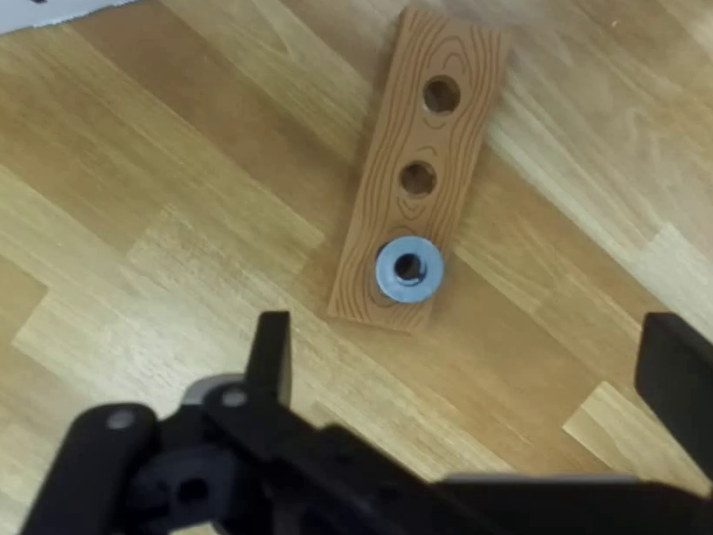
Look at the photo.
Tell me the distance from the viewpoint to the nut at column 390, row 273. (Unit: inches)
9.5in
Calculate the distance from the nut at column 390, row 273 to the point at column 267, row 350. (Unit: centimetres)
11.3cm
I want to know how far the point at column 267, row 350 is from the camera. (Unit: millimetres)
134mm
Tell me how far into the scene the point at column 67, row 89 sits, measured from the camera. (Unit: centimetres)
22.1cm
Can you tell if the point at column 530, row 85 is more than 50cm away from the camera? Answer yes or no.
No
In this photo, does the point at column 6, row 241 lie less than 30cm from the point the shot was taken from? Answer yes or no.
Yes
